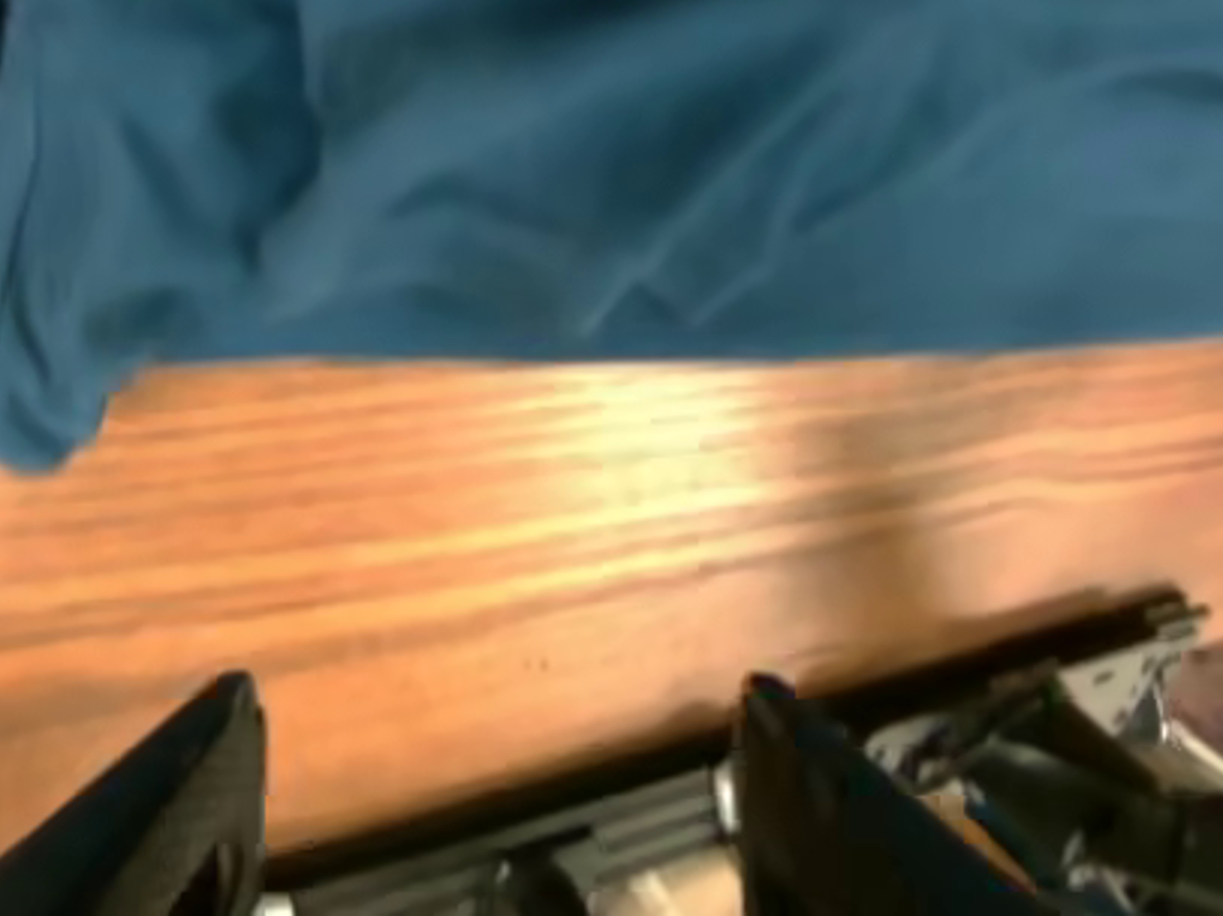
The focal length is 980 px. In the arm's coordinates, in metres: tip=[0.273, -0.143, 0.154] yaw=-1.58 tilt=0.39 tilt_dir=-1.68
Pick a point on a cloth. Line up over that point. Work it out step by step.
Cloth: at (227, 91)
Going straight down, the gripper lands at: (249, 224)
Offset right in the picture ≈ 0.000 m
Offset up in the picture ≈ 0.029 m
Picture right, in the arm's axes = (cos(yaw), sin(yaw)) = (cos(-1.58), sin(-1.58)) = (-0.009, -1.000)
Picture up, in the arm's axes = (-sin(yaw), cos(yaw)) = (1.000, -0.009)
Move = offset right * picture right + offset up * picture up = 0.000 * (-0.009, -1.000) + 0.029 * (1.000, -0.009) = (0.029, 0.000) m
Goal = tip + move = (0.273, -0.143) + (0.029, 0.000) = (0.302, -0.143) m
Distance to move = sqrt(0.029^2 + 0.000^2) = 0.029 m
Lined up already (within 0.02 m)? 0.029 >= 0.02, so no
